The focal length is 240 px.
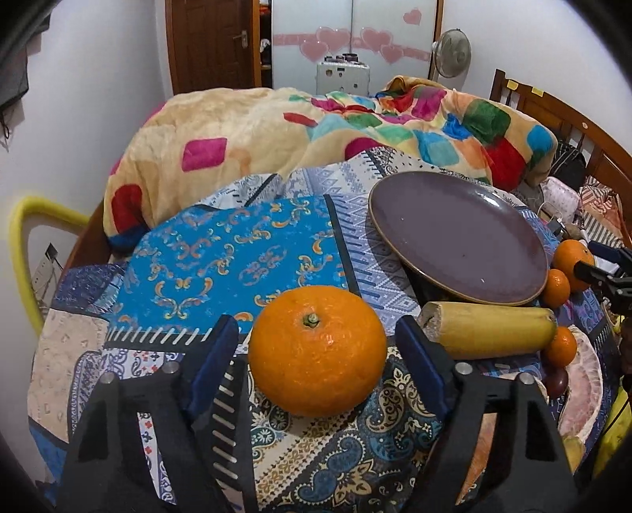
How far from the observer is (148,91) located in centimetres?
139.9

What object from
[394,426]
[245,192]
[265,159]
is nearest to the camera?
[394,426]

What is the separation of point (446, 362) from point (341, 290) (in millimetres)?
60

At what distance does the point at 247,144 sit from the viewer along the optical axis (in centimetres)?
40.9

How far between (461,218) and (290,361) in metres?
0.226

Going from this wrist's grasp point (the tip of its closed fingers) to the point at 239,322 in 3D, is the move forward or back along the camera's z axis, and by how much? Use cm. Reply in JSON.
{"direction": "forward", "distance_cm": 2.0}

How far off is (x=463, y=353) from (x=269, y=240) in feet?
0.550

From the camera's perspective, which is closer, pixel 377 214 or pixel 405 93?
pixel 377 214

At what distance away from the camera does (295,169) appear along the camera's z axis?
0.383 metres

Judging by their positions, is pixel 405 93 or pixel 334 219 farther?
pixel 405 93

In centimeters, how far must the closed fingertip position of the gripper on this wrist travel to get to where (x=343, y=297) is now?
3.0

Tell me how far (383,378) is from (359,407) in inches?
0.89

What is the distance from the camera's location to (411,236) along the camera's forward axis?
0.650 feet

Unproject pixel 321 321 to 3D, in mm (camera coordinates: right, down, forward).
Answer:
(2, 27, 96)

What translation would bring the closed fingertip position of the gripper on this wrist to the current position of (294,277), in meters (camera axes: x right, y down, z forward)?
(-0.016, -0.018, 0.046)

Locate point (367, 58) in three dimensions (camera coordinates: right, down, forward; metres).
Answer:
(0.408, -1.570, 1.444)

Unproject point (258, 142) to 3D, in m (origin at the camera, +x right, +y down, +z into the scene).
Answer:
(-0.109, -0.210, 0.413)

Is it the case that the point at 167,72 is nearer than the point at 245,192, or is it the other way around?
the point at 245,192

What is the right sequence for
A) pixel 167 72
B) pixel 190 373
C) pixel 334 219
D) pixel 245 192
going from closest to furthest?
pixel 190 373 < pixel 334 219 < pixel 245 192 < pixel 167 72

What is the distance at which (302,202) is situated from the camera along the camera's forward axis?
0.237 metres

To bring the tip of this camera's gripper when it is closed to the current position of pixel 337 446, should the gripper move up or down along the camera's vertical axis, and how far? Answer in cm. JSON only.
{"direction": "down", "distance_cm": 6.5}

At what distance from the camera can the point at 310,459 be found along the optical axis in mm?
91

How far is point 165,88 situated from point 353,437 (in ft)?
9.373

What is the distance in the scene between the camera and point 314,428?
0.104 metres

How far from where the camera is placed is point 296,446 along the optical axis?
96mm

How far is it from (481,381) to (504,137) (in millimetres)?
712

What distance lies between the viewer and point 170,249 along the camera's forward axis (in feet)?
0.635
